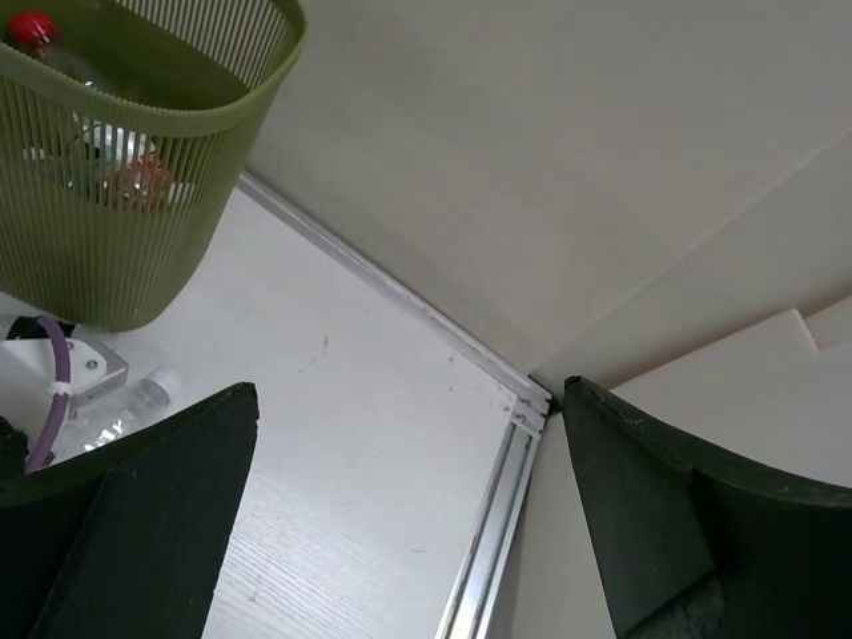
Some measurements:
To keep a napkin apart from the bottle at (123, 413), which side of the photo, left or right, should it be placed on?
Right
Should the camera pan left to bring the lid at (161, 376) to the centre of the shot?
Yes
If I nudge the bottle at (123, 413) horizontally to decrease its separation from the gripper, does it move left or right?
Right
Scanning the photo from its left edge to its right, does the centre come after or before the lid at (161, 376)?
After
